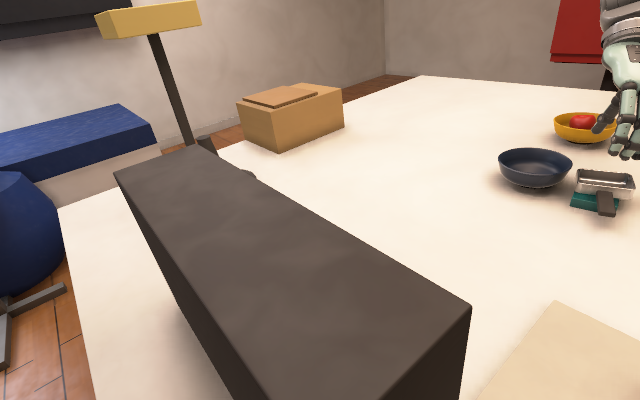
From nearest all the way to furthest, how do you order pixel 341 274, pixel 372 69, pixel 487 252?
pixel 341 274
pixel 487 252
pixel 372 69

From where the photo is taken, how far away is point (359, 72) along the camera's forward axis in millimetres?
4568

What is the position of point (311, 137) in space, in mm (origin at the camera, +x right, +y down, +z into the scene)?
(-25, -182, 984)

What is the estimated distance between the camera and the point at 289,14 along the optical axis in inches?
144.40

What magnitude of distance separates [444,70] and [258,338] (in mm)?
4606

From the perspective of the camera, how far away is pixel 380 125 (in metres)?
1.028

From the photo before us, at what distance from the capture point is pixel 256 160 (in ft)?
3.014

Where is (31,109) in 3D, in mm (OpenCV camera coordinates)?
(-2232, -700, 2611)

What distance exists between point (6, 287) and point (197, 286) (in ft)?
6.623

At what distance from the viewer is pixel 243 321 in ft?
0.569

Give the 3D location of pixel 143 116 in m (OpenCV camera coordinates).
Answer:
(-1.627, -0.770, 3.112)

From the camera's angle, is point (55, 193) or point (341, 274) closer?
point (341, 274)

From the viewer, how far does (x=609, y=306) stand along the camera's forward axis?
0.401 m

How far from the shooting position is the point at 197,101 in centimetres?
336.8

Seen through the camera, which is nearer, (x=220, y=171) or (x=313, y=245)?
(x=313, y=245)

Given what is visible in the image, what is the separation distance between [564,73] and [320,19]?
259.1cm

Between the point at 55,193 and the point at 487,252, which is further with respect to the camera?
the point at 55,193

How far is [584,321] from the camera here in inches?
14.79

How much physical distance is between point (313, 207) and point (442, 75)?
163.92 inches

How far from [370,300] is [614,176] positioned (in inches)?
24.79

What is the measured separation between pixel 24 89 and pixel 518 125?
10.756ft

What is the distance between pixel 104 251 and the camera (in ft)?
2.090

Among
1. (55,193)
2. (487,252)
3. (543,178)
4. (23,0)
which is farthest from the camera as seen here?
(23,0)
